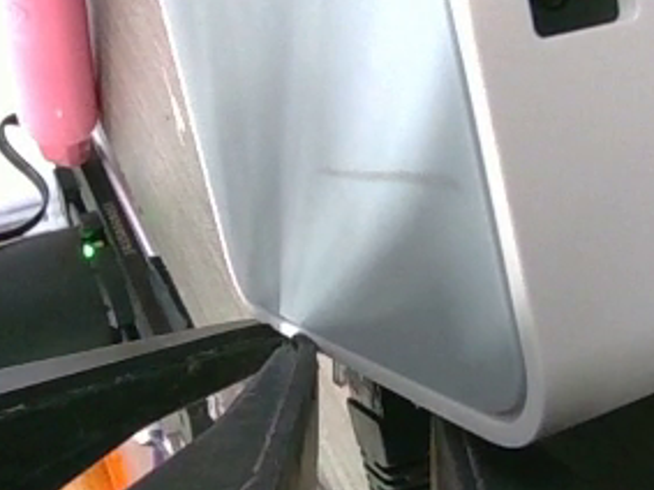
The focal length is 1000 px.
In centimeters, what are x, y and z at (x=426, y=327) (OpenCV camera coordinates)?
(1.0, 0.8, 9.8)

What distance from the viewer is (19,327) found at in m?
0.412

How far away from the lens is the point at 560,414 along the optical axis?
8.4cm

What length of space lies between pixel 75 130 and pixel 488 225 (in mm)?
352

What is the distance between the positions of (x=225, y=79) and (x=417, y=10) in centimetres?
6.5

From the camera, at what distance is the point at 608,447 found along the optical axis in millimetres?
119

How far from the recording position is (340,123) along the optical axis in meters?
0.105

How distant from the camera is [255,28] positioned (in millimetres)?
124

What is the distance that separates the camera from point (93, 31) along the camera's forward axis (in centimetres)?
37.9

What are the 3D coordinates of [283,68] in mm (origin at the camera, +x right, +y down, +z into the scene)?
(-5, -21, 118)

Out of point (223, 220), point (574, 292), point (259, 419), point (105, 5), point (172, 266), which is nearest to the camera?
point (574, 292)

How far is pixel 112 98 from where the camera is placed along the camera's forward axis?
1.270ft

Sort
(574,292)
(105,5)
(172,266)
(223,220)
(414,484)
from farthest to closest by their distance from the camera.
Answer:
(172,266) → (105,5) → (223,220) → (414,484) → (574,292)

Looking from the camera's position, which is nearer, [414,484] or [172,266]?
[414,484]

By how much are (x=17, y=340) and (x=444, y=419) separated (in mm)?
339

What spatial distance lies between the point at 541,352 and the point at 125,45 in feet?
0.895

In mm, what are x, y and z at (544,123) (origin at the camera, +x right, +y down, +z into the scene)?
(17, -10, 79)

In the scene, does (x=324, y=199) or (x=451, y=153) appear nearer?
(x=451, y=153)

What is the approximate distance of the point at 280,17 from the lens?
0.114 metres

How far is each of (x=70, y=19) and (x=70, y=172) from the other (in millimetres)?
139

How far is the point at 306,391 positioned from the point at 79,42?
27.1 centimetres

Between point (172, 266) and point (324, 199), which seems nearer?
point (324, 199)

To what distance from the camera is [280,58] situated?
118 mm
